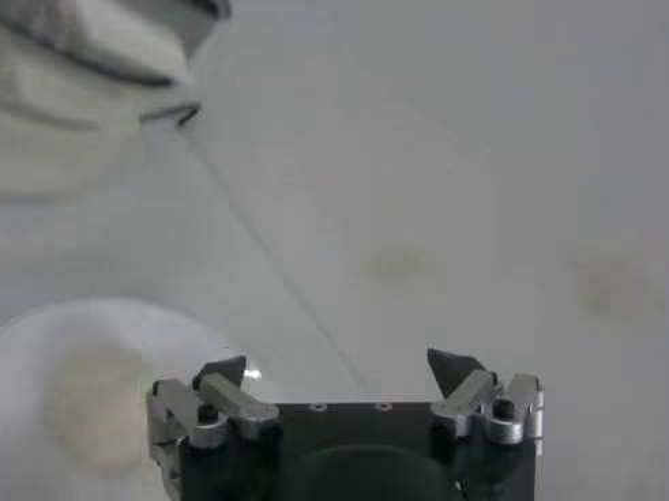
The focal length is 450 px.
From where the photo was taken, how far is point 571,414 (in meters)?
0.53

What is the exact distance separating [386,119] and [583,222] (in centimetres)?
25.7

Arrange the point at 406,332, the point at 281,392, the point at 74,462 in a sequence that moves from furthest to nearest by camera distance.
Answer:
the point at 406,332, the point at 281,392, the point at 74,462

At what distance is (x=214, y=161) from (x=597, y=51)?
1.603ft

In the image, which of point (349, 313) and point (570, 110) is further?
point (349, 313)

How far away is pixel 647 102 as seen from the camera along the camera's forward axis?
0.47 m

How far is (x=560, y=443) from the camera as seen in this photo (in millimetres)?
540

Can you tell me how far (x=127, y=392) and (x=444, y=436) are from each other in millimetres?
267

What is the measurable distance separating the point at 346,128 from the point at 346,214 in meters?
0.11

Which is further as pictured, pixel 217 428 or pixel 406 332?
pixel 406 332

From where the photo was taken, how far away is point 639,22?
1.569ft

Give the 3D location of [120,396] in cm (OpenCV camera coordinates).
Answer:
(-15.9, 10.8, 32.3)

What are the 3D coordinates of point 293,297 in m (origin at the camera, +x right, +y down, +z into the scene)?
(-0.057, 0.065, 0.618)

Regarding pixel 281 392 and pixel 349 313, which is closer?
pixel 281 392

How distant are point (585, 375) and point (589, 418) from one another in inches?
2.09

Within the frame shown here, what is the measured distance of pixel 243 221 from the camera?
0.64 meters

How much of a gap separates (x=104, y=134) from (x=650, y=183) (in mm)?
535

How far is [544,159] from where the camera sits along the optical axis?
0.51 m

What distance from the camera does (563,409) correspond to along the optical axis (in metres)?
0.53

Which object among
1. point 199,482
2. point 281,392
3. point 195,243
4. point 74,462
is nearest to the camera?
point 199,482

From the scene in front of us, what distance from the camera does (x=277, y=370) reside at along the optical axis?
491 mm

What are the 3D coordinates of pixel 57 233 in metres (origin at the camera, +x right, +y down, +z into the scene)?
(-0.244, -0.015, 0.385)

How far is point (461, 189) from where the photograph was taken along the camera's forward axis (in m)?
0.54
